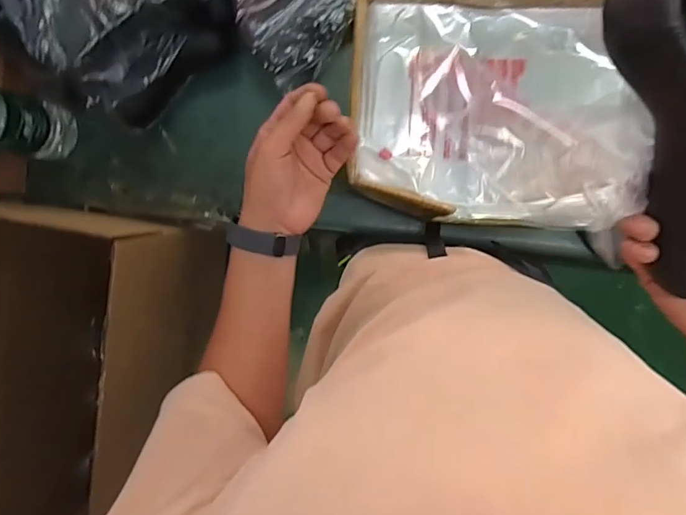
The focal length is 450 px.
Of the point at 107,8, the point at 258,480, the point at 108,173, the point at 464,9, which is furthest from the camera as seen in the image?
the point at 108,173

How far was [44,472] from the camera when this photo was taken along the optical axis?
1056mm

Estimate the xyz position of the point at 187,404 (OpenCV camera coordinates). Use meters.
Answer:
(-0.132, 0.123, 0.379)

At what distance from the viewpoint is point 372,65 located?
0.69 m

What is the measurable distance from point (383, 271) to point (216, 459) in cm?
27.0

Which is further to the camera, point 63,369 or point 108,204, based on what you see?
point 63,369

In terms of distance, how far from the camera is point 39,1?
1.970 ft

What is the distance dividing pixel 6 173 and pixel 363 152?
2.326ft

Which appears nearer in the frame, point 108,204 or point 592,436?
point 592,436

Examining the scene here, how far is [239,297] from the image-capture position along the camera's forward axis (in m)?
0.44

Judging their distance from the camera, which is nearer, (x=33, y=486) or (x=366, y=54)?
(x=366, y=54)

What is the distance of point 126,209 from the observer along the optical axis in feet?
2.83

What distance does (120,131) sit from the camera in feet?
2.46

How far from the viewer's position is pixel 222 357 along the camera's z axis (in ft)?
1.43

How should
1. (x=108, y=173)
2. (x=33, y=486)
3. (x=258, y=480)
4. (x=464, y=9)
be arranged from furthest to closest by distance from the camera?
(x=33, y=486)
(x=108, y=173)
(x=464, y=9)
(x=258, y=480)

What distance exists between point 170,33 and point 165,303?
46.2 cm

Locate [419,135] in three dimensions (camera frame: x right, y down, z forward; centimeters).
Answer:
(12.0, -19.3, 70.2)

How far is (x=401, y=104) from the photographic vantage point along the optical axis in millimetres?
696

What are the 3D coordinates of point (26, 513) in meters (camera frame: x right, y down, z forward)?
(-0.707, 0.568, 1.000)

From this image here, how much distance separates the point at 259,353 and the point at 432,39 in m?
0.53

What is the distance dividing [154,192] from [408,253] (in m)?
0.53

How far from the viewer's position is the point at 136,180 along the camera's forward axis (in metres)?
0.82

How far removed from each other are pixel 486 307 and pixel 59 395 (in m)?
1.11
